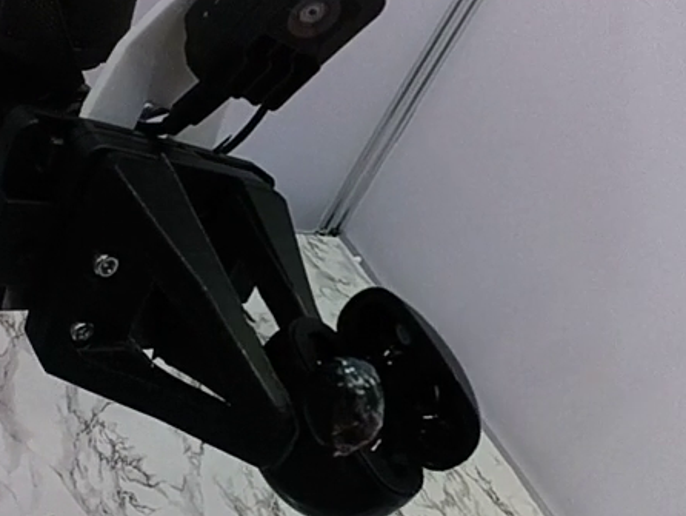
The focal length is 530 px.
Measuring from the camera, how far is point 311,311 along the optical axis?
14.1 cm

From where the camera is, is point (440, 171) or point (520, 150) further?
point (440, 171)

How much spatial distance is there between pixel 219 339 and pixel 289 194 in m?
0.854

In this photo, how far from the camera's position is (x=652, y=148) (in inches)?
23.48

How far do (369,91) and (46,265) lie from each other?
0.828 metres

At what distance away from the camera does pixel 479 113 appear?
80.8cm

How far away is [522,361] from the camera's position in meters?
0.719

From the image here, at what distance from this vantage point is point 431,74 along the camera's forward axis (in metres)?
0.885

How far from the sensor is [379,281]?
3.027 feet

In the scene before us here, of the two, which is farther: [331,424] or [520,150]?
[520,150]

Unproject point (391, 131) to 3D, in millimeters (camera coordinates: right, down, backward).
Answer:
(88, -229, -943)

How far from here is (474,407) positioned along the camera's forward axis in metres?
0.114

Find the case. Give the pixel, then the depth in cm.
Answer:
[402, 378], 12.5 cm

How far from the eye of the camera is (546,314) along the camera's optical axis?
69.8cm

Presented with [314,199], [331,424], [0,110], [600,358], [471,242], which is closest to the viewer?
[331,424]

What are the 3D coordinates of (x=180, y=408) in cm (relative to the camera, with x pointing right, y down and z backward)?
(-4.0, 3.6, -12.2)

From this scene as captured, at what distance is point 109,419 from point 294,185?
1.930 ft

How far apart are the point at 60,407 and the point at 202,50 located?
41.8cm
